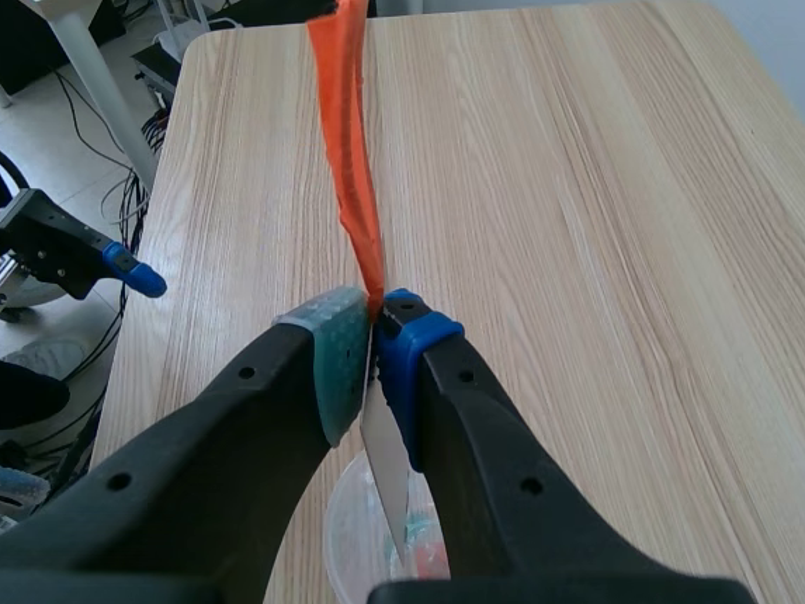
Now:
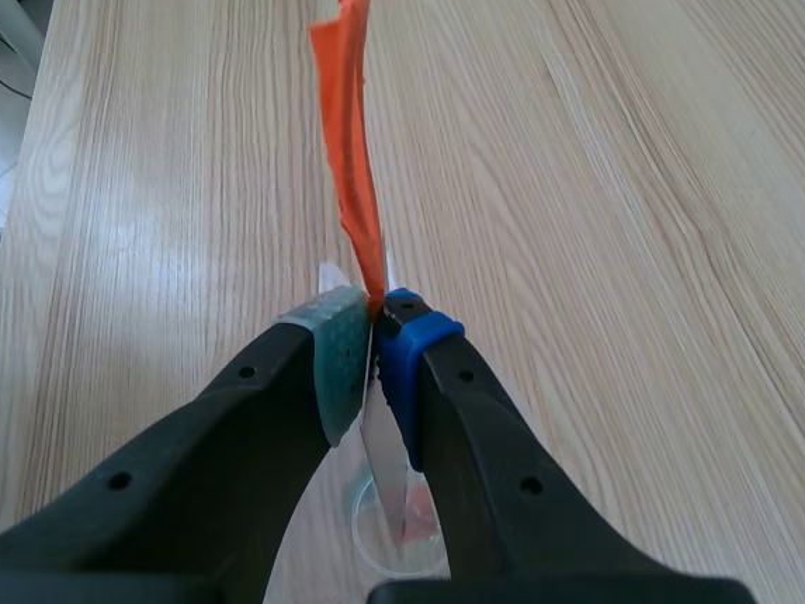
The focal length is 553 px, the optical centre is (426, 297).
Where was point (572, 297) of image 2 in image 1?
[567, 403]
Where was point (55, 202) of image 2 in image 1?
[169, 284]
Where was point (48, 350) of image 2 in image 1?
[160, 405]
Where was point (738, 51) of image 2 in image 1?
[713, 213]
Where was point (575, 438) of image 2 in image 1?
hidden
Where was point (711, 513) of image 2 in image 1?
hidden
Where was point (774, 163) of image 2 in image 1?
[732, 310]
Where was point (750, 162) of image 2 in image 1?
[714, 307]
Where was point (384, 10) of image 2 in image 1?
[436, 148]
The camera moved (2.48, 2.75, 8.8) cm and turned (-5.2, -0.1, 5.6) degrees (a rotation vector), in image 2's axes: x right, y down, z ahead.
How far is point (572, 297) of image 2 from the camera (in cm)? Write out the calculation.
Match in image 1: (567, 403)
Lens distortion: small
Corrected for the turn = (567, 403) rotated by (5.2, 0.1, -5.6) degrees = (573, 338)
Parallax in y = 338 - 297 = 41 px
Pixels from centre = 338 - 297 = 41 px
Depth = (focal length × move down - pixels from centre × move ahead) / parallax = (553 × 2.75 - 41 × 8.8) / 41 = (1520.75 - 360.8) / 41 = 1159.95 / 41 = 28.3 cm
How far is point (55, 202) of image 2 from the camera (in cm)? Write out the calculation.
Match in image 1: (169, 284)
Lens distortion: small
Corrected for the turn = (169, 284) rotated by (5.2, 0.1, -5.6) degrees = (167, 259)
Parallax in x = 167 - 55 = 112 px
Pixels from centre = 167 - 426 = -259 px
Depth = (focal length × move right - pixels from centre × move ahead) / parallax = (553 × 2.48 - (-259) × 8.8) / 112 = (1371.44 - (-2279.2)) / 112 = 3650.64 / 112 = 32.6 cm
